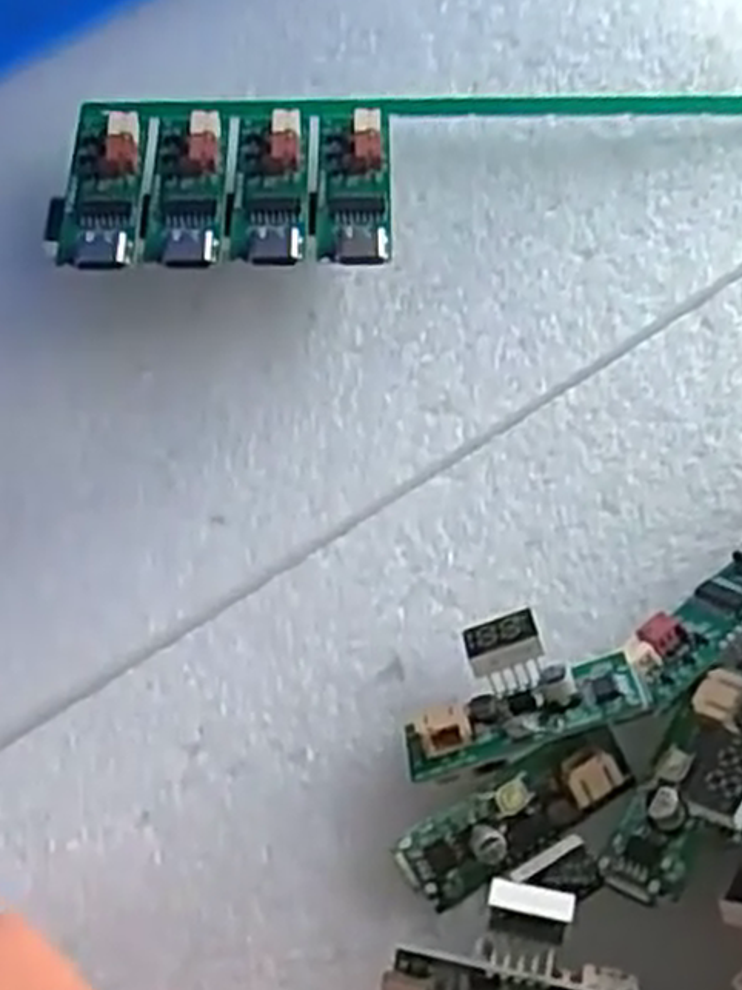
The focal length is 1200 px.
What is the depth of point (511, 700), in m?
0.186
